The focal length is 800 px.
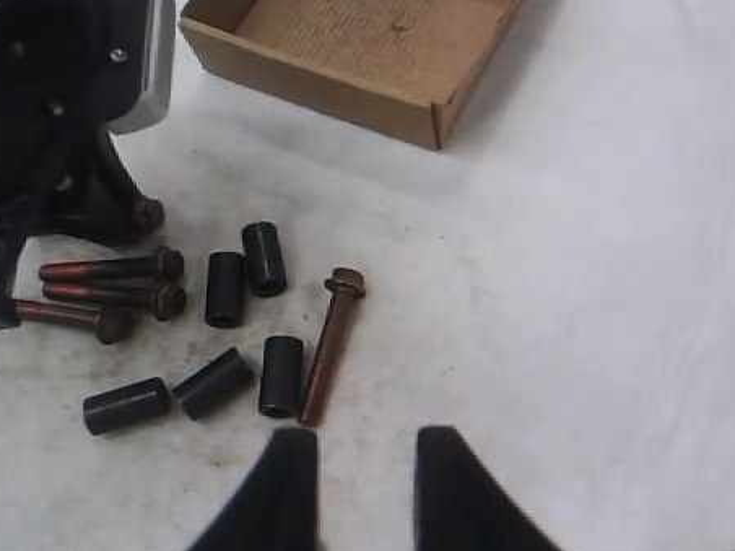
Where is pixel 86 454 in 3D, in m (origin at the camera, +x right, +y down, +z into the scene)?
(-0.128, 0.081, 0.366)

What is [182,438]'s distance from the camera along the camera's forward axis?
36.3cm

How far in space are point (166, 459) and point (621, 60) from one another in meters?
0.305

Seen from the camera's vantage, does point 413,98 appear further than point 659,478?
Yes

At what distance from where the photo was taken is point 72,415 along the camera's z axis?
0.376 meters

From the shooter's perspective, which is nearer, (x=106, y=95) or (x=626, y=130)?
(x=106, y=95)

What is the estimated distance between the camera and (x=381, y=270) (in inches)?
15.24

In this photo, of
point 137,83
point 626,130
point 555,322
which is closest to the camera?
point 137,83

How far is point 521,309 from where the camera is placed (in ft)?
1.209

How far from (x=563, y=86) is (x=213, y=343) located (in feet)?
0.737

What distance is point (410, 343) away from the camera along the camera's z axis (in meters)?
0.369

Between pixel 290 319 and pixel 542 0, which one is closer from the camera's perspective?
pixel 290 319

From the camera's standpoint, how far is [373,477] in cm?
34.4

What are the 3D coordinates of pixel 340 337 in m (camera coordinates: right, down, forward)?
(-0.012, 0.029, 0.368)

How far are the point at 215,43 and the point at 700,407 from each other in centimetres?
29.5

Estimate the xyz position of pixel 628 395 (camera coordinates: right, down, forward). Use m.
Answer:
(0.112, 0.052, 0.345)

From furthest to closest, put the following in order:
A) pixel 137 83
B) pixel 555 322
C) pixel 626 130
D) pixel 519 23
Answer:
1. pixel 519 23
2. pixel 626 130
3. pixel 555 322
4. pixel 137 83

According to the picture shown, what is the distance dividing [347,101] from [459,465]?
32.6cm

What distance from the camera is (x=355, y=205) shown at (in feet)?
1.331

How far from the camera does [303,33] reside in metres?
0.459

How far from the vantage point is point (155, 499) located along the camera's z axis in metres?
0.353

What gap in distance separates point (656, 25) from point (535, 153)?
0.340 ft

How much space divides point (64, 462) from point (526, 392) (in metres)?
0.211
